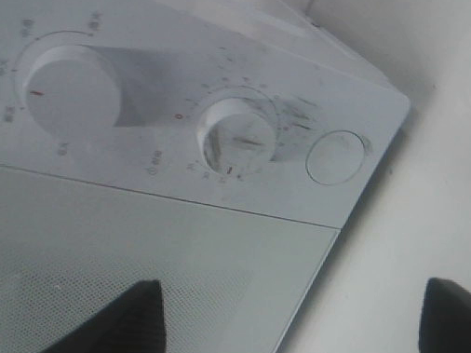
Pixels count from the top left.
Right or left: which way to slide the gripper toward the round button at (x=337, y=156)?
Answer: Right, judging by the image.
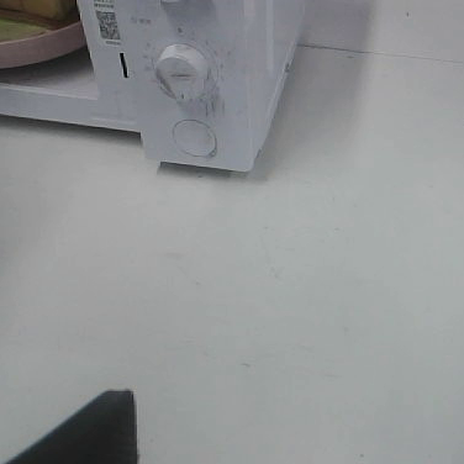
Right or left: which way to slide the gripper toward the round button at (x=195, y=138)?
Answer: Left, judging by the image.
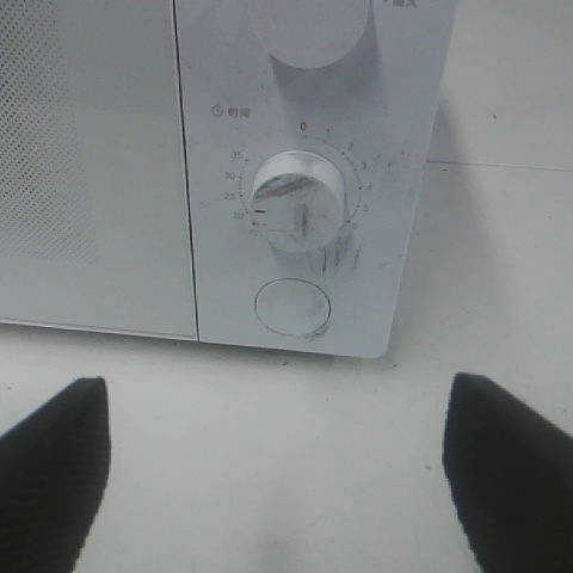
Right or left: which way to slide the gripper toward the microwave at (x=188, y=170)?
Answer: Left, judging by the image.
